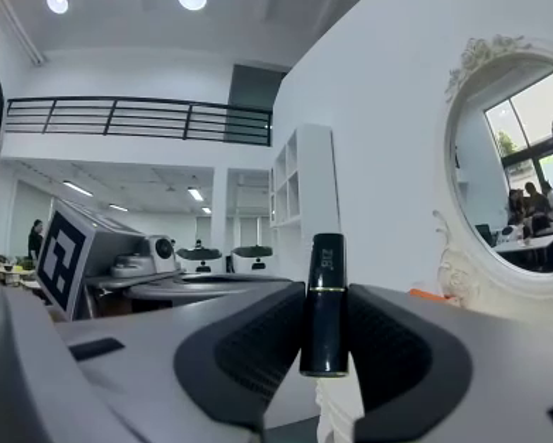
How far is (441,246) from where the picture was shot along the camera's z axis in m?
0.565

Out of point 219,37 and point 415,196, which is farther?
point 219,37

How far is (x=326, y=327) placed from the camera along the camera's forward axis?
106 mm

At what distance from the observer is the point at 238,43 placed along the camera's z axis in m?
3.724

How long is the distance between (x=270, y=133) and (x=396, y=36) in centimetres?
357.3

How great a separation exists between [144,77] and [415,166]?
17.662 ft

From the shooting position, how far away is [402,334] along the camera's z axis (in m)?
0.066

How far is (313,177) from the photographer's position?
4.319 ft

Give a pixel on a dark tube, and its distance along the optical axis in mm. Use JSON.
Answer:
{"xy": [324, 303], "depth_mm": 109}

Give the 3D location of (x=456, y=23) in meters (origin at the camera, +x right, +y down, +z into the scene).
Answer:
(0.557, -0.632, 0.339)

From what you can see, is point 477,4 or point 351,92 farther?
point 351,92

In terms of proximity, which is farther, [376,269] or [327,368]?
[376,269]

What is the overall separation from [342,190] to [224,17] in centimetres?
463.8

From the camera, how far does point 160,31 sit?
3364 mm

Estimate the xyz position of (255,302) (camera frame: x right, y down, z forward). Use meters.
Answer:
(-0.009, 0.034, 0.092)

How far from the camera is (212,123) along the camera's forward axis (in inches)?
154.21

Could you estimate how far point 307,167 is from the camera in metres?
1.324

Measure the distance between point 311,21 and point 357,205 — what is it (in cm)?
459.8
